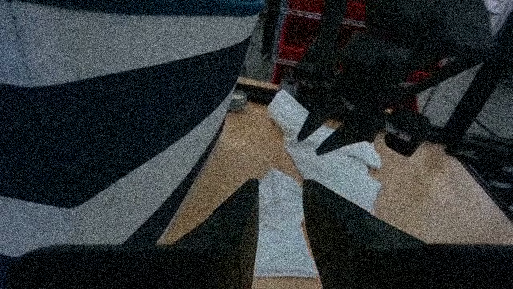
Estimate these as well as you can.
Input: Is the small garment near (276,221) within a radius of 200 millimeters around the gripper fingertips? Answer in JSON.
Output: {"answer": false}
